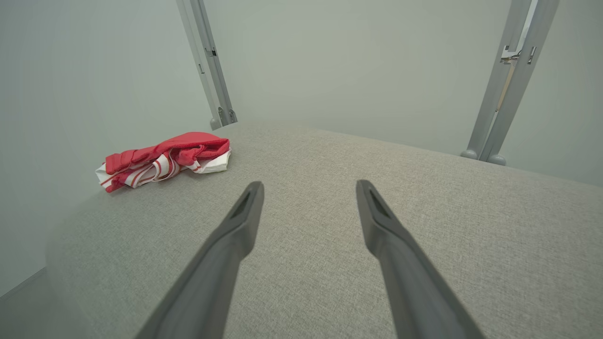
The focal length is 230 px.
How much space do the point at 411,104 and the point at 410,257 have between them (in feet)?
2.23

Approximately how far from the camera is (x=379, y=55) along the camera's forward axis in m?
0.64

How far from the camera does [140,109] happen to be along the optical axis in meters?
0.76

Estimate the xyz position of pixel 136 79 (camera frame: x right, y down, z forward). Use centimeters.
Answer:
(-52.5, -28.4, 72.5)

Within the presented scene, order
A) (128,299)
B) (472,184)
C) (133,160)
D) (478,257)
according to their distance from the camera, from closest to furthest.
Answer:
1. (478,257)
2. (128,299)
3. (472,184)
4. (133,160)

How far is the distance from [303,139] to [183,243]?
298 millimetres

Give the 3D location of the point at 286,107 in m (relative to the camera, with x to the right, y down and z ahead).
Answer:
(-0.059, -0.244, 0.926)

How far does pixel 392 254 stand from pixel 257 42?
0.93 metres

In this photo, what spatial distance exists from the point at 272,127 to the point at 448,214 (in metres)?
0.42

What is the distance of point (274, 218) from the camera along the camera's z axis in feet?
0.99

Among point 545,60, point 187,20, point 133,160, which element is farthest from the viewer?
point 187,20

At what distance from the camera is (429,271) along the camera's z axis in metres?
0.06

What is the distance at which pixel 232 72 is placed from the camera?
3.253 ft

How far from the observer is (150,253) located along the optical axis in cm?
29.1

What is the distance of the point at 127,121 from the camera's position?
0.73 m

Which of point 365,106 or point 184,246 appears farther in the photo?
point 365,106

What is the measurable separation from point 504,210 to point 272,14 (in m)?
0.81

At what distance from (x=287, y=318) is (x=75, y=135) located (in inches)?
31.02

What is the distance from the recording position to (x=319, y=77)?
2.545 ft

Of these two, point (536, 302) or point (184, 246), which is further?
point (184, 246)

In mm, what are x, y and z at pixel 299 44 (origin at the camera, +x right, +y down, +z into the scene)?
(-6, -407, 756)

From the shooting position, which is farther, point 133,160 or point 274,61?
point 274,61

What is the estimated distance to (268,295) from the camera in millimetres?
224
